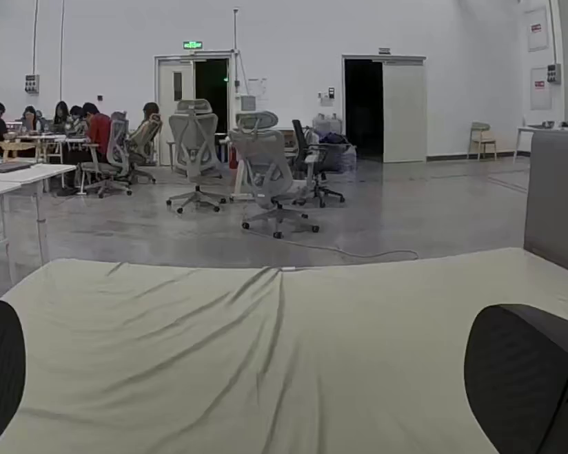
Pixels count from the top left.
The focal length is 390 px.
Q: What distance separates the spot at (56, 38) from the camera? Give it in feet. Roughly is fine. Tell me briefly.
A: Close to 20 ft.
Q: How far off is the spot at (483, 32) from the spot at (41, 419)? Give it in feet. Roughly is fine. Tell me briefly.
A: Roughly 29 ft.
Q: Please tell me the depth of the spot at (41, 419) as seen from the camera. Give it in feet. Roughly is fine. Tell me briefly.
A: 2 ft from the camera.
Q: Is the spot at (127, 256) or the spot at (483, 32) the nearer one? Tell me briefly.
A: It looks like the spot at (127, 256) is nearer.
Q: Does the camera see the spot at (34, 17) at a greater distance than the spot at (109, 255)?
A: yes
